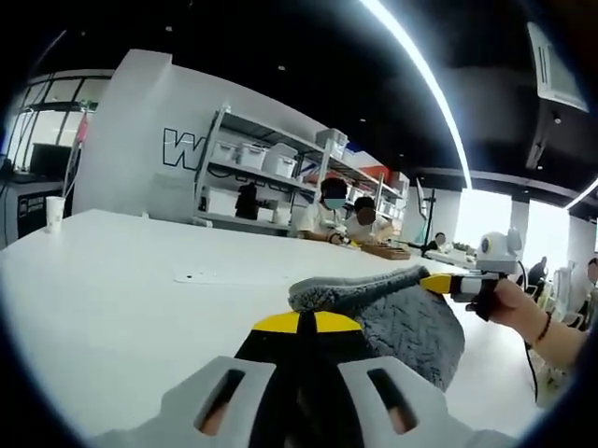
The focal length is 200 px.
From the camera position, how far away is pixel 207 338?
0.186 meters

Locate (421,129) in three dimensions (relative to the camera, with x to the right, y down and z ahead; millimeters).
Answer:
(2166, -1712, 2771)

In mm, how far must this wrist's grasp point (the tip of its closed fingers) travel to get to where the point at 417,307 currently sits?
161

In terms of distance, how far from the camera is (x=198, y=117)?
2.086 meters

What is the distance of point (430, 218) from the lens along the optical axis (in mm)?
1818

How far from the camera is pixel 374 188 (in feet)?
13.094

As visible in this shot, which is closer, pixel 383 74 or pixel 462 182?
pixel 383 74

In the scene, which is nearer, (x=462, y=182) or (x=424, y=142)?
(x=424, y=142)

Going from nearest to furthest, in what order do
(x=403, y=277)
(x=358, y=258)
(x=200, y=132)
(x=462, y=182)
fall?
(x=403, y=277), (x=358, y=258), (x=200, y=132), (x=462, y=182)

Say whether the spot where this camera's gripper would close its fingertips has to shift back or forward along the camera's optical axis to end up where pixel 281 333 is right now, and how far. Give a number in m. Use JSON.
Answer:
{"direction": "back", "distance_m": 0.039}

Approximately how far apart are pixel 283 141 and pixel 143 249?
250.5 cm

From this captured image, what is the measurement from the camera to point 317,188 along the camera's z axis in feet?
8.514

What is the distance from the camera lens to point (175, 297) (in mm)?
246

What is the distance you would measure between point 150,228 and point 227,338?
2.085 ft

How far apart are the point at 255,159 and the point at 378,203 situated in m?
2.600

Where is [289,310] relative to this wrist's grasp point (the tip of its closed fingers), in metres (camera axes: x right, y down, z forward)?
(-0.019, 0.098, 0.191)

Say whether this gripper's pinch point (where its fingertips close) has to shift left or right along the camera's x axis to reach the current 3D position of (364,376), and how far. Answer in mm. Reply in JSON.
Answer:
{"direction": "right", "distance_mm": 24}

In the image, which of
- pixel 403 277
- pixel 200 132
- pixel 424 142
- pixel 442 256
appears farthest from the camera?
pixel 424 142

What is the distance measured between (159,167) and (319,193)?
7.057 feet

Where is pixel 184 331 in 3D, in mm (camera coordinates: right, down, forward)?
(-142, 130, 180)

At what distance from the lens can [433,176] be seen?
463.8cm

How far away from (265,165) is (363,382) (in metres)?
2.444

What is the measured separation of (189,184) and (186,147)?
841 millimetres

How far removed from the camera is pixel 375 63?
1.658 meters

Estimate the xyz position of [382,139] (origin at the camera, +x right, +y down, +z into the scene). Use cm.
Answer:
(165.0, -172.8, 352.4)

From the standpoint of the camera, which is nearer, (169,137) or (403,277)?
(403,277)

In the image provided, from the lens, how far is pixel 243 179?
269.9 centimetres
